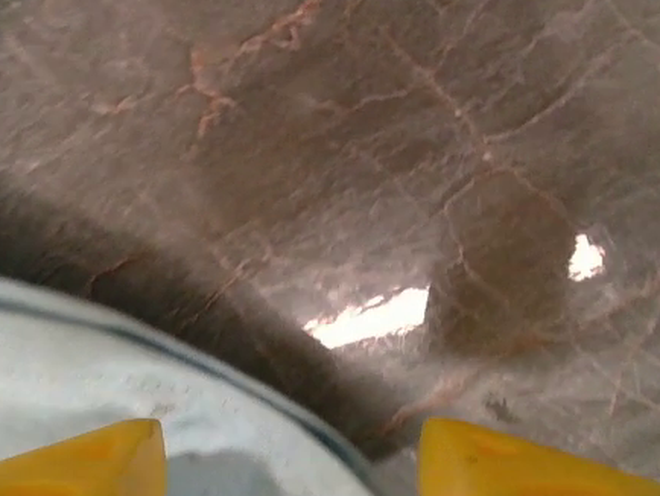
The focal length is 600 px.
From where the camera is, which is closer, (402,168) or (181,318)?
(402,168)

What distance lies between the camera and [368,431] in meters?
0.117

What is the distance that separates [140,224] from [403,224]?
0.147 ft

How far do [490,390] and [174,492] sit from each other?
6.5 centimetres

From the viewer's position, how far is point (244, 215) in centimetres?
9.7

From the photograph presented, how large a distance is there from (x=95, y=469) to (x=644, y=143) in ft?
0.273

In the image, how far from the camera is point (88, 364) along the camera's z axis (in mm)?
104

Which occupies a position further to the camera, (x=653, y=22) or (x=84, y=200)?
(x=84, y=200)

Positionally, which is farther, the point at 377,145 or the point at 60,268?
the point at 60,268

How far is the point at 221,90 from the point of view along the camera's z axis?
87 millimetres

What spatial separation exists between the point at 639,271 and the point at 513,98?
0.110 feet

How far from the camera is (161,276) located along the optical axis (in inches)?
4.16

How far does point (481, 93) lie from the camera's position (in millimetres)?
82

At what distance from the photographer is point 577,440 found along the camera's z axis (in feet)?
0.361

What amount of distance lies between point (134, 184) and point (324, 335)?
42mm

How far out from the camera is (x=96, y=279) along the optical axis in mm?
108

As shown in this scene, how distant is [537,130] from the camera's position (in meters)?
0.084

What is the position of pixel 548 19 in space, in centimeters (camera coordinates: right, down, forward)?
(2.8, -2.9, 7.6)

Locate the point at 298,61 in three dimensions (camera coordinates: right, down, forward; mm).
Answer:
(-4, -26, 83)

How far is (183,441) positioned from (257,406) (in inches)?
0.87

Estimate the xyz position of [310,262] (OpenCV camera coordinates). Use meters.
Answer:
(-0.003, 0.002, 0.100)
